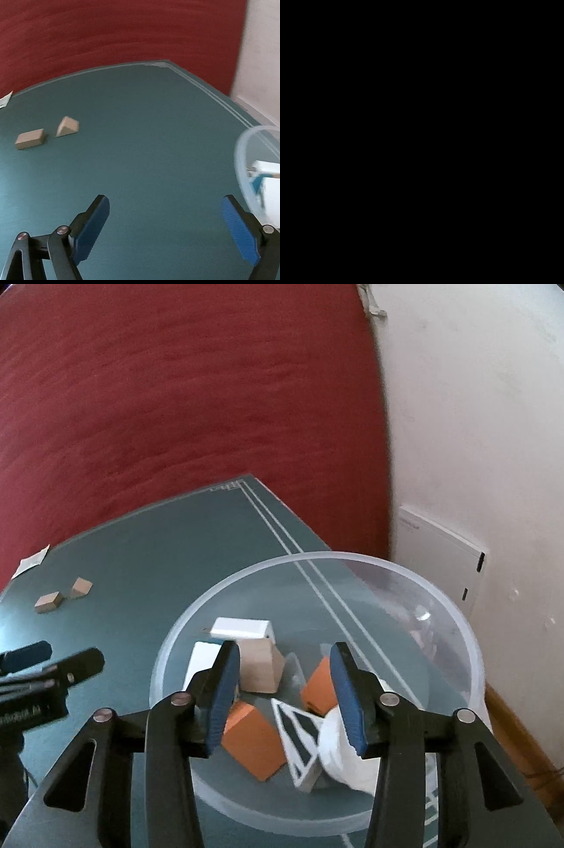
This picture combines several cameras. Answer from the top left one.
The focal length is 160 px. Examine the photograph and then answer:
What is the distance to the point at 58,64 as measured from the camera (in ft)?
1.673

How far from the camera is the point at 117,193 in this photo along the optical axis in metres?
0.172

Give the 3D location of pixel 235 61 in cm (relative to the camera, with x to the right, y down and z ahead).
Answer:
(54.6, -48.6, 75.6)

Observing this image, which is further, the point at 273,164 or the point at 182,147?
the point at 182,147

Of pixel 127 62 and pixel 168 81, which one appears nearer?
pixel 168 81

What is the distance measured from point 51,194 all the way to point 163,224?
13.9 cm

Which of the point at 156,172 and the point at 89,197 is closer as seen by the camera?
the point at 89,197

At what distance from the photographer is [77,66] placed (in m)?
0.546

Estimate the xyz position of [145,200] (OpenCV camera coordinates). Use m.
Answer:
(0.005, 0.064, 0.164)

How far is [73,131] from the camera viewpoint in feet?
0.831

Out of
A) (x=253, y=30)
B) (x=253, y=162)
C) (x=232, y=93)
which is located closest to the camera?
(x=253, y=162)

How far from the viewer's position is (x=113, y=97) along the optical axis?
0.346 metres

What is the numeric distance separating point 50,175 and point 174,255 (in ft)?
0.592

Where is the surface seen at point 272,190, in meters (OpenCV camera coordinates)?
(0.142, 0.054, 0.125)

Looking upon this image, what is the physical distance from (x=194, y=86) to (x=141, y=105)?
17.4 centimetres

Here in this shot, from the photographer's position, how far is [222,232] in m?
0.127

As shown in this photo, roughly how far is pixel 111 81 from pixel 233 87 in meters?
0.840

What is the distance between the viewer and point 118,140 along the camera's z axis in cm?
23.8

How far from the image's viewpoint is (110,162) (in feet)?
0.681

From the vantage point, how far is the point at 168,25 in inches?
21.33

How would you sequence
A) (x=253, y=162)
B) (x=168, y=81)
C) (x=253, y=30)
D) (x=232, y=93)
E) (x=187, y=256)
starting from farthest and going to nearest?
(x=232, y=93)
(x=253, y=30)
(x=168, y=81)
(x=253, y=162)
(x=187, y=256)

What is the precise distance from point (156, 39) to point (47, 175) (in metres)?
0.629
